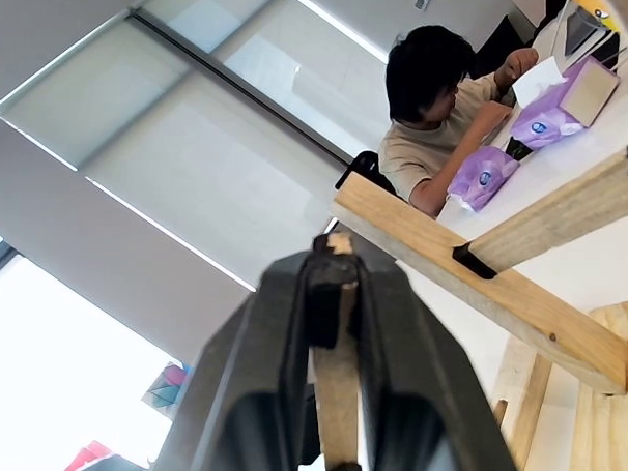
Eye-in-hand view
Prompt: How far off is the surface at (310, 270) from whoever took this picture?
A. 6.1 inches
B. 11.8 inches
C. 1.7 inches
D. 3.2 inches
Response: D. 3.2 inches

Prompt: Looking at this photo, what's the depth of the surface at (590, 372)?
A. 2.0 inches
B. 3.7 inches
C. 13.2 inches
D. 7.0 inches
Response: D. 7.0 inches

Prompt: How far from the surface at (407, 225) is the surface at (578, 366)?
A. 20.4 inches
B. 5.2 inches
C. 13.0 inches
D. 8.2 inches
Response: B. 5.2 inches

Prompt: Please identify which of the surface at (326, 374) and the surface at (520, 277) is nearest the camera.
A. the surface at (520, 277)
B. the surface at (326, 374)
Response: B. the surface at (326, 374)

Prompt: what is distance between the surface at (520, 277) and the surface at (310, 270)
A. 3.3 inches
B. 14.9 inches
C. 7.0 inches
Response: C. 7.0 inches

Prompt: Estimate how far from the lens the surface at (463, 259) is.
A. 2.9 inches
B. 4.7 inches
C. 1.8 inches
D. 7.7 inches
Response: D. 7.7 inches

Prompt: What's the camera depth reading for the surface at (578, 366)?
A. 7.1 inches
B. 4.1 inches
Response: A. 7.1 inches

